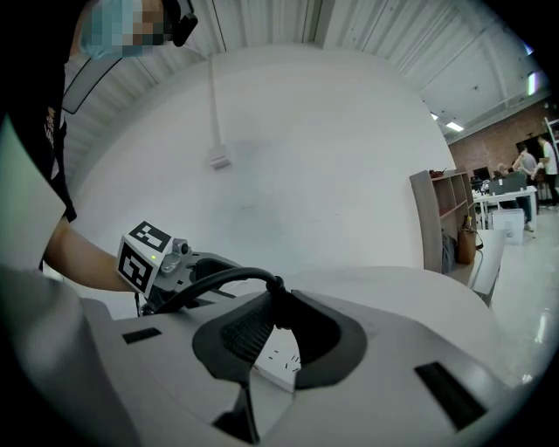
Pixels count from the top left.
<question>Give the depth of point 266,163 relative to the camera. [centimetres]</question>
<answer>57.9 cm.</answer>
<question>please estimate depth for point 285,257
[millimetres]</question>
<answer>565 mm.</answer>
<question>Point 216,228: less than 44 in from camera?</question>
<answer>Yes.</answer>
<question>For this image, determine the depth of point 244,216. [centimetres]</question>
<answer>56.8 cm.</answer>
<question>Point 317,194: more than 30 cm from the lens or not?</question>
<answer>Yes.</answer>
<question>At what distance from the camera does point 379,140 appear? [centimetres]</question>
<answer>61.2 cm.</answer>
